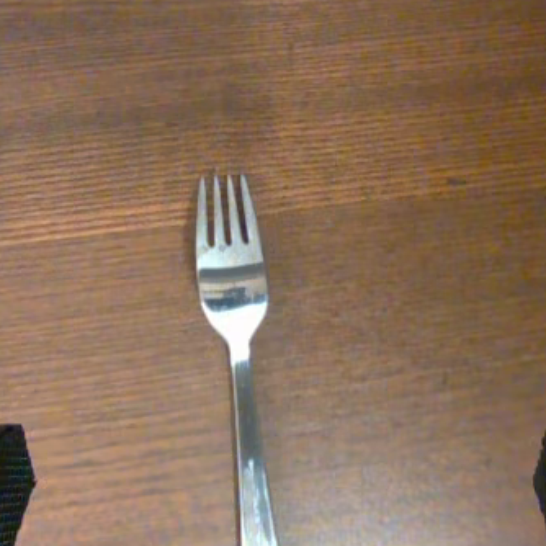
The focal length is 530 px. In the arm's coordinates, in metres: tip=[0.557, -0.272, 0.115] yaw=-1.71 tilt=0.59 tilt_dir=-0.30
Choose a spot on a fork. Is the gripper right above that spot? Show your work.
Fork: pixel (229, 260)
Spot straight below the gripper: (248, 390)
Error right in the image ≈ -0.008 m
Error up in the image ≈ 0.049 m
Image right, in the arm's axes = (cos(yaw), sin(yaw)) = (cos(-1.71), sin(-1.71)) = (-0.139, -0.990)
Image up, in the arm's axes = (-sin(yaw), cos(yaw)) = (0.990, -0.139)
Move = error right × image right + error up × image up = -0.008 × (-0.139, -0.990) + 0.049 × (0.990, -0.139) = (0.050, 0.001) m
Goal = tip + move = (0.557, -0.272) + (0.050, 0.001) = (0.607, -0.271) m
Length of the move = √(0.050² + 0.001²) = 0.050 m
Lined up (within 0.02 m)? 0.050 ≥ 0.02, so no
